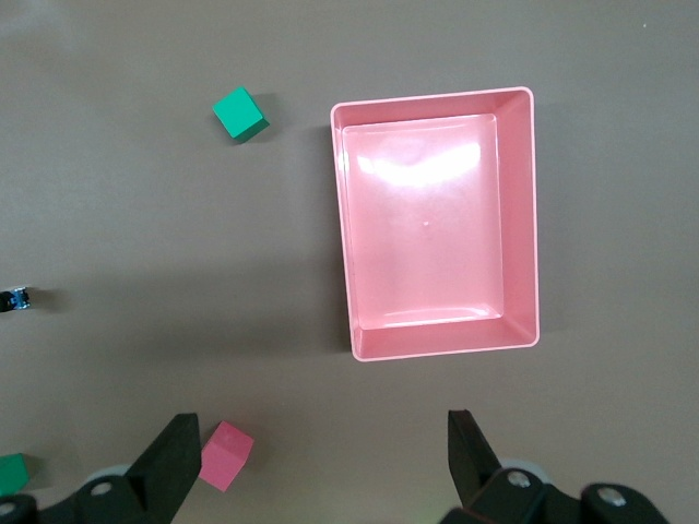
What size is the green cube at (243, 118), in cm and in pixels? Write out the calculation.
Actual size: about 5.8 cm
Edge pixels: (227, 96), (254, 134)
Size in pixels = sqrt((254 - 227)^2 + (134 - 96)^2) = 47 px
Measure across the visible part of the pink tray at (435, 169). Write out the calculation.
Actual size: about 32.1 cm
Edge pixels: (430, 96), (453, 352)
Size in pixels = sqrt((453 - 430)^2 + (352 - 96)^2) = 257 px
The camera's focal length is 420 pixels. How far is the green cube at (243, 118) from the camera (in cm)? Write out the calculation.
Distance = focal length * actual size / size in pixels = 420 * 5.8 / 47 = 51.8 cm
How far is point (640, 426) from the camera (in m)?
0.66
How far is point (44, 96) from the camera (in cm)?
58.7
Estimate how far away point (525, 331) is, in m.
0.56
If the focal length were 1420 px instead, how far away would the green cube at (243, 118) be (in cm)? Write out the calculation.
Distance = focal length * actual size / size in pixels = 1420 * 5.8 / 47 = 175.2 cm
